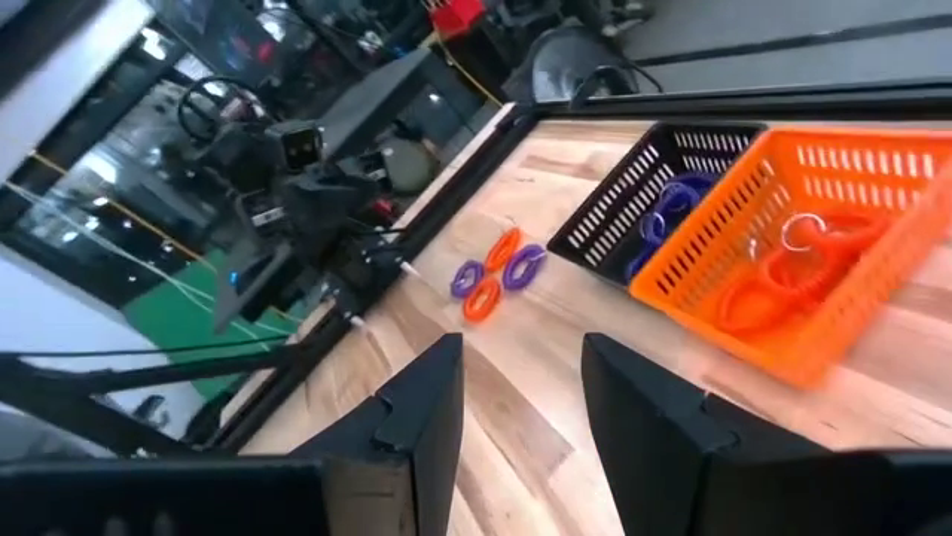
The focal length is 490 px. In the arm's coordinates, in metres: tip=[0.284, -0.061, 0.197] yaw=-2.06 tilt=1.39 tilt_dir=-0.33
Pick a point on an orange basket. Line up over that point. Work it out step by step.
Orange basket: pixel (870, 171)
Spot straight below the gripper: below the picture
Gap right in the picture ≈ 0.141 m
Gap up in the picture ≈ 0.187 m
Picture right, in the arm's axes = (cos(yaw), sin(yaw)) = (cos(-2.06), sin(-2.06)) = (-0.470, -0.883)
Picture up, in the arm's axes = (-sin(yaw), cos(yaw)) = (0.883, -0.470)
Move = gap right × picture right + gap up × picture up = 0.141 × (-0.470, -0.883) + 0.187 × (0.883, -0.470) = (0.099, -0.212) m
Goal = tip + move = (0.284, -0.061) + (0.099, -0.212) = (0.383, -0.273) m
Distance to move = √(0.099² + (-0.212)²) = 0.234 m
Lined up already (within 0.02 m)? 0.234 ≥ 0.02, so no
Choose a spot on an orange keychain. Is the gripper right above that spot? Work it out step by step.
Orange keychain: pixel (481, 302)
Spot straight below the gripper: below the picture
Gap right in the picture ≈ -0.176 m
Gap up in the picture ≈ 0.337 m
Picture right, in the arm's axes = (cos(yaw), sin(yaw)) = (cos(-2.06), sin(-2.06)) = (-0.470, -0.883)
Picture up, in the arm's axes = (-sin(yaw), cos(yaw)) = (0.883, -0.470)
Move = gap right × picture right + gap up × picture up = -0.176 × (-0.470, -0.883) + 0.337 × (0.883, -0.470) = (0.380, -0.003) m
Goal = tip + move = (0.284, -0.061) + (0.380, -0.003) = (0.664, -0.064) m
Distance to move = √(0.380² + (-0.003)²) = 0.380 m
Lined up (within 0.02 m)? 0.380 ≥ 0.02, so no
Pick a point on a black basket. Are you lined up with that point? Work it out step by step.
Black basket: pixel (597, 240)
Spot straight below the gripper: below the picture
Gap right in the picture ≈ -0.027 m
Gap up in the picture ≈ 0.288 m
Picture right, in the arm's axes = (cos(yaw), sin(yaw)) = (cos(-2.06), sin(-2.06)) = (-0.470, -0.883)
Picture up, in the arm's axes = (-sin(yaw), cos(yaw)) = (0.883, -0.470)
Move = gap right × picture right + gap up × picture up = -0.027 × (-0.470, -0.883) + 0.288 × (0.883, -0.470) = (0.267, -0.112) m
Goal = tip + move = (0.284, -0.061) + (0.267, -0.112) = (0.551, -0.173) m
Distance to move = √(0.267² + (-0.112)²) = 0.290 m
Lined up (within 0.02 m)? 0.290 ≥ 0.02, so no
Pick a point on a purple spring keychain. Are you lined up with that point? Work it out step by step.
Purple spring keychain: pixel (530, 255)
Spot straight below the gripper: below the picture
Gap right in the picture ≈ -0.105 m
Gap up in the picture ≈ 0.359 m
Picture right, in the arm's axes = (cos(yaw), sin(yaw)) = (cos(-2.06), sin(-2.06)) = (-0.470, -0.883)
Picture up, in the arm's axes = (-sin(yaw), cos(yaw)) = (0.883, -0.470)
Move = gap right × picture right + gap up × picture up = -0.105 × (-0.470, -0.883) + 0.359 × (0.883, -0.470) = (0.366, -0.076) m
Goal = tip + move = (0.284, -0.061) + (0.366, -0.076) = (0.650, -0.137) m
Distance to move = √(0.366² + (-0.076)²) = 0.374 m
Lined up (within 0.02 m)? 0.374 ≥ 0.02, so no
